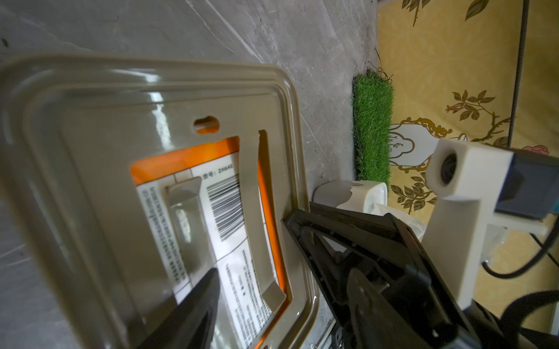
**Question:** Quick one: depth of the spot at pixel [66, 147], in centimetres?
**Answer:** ~6.9 cm

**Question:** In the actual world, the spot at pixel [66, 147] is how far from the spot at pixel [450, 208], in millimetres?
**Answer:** ~206 mm

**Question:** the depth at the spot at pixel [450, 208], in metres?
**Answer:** ~0.133 m

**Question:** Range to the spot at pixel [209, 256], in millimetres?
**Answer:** ~125 mm

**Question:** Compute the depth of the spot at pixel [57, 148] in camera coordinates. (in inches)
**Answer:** ~2.7 in

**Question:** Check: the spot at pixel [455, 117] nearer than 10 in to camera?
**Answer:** no

